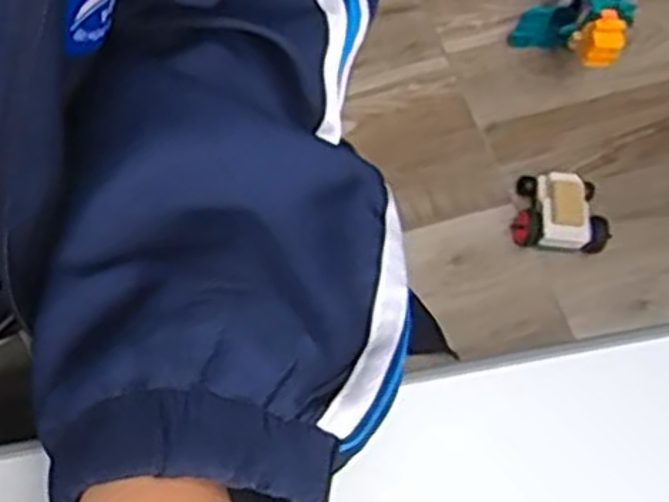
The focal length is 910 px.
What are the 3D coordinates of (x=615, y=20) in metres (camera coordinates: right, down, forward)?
(0.281, -0.235, 1.031)

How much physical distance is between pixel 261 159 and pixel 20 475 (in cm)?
12.9

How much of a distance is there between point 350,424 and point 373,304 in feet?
0.14

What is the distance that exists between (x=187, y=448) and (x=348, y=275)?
8.9cm

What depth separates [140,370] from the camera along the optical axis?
0.23m

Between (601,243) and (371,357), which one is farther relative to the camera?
(601,243)

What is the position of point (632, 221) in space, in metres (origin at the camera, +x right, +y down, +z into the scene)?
(0.312, -0.028, 1.061)

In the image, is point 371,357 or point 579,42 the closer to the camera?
point 371,357

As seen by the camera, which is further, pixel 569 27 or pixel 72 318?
pixel 569 27

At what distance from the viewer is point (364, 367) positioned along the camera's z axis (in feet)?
0.88

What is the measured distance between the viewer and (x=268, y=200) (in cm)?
29.7

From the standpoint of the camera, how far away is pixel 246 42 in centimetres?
34.1

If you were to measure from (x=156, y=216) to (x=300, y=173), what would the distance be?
5.1cm

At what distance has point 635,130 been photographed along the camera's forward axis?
112.1 cm

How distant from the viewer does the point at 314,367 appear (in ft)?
0.86

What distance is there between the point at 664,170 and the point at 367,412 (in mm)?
921

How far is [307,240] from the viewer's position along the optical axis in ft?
0.96

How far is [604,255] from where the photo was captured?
104.4 centimetres

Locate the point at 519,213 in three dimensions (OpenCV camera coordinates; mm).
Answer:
(193, -39, 1045)

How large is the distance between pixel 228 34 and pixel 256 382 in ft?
0.50

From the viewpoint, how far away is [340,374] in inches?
10.51
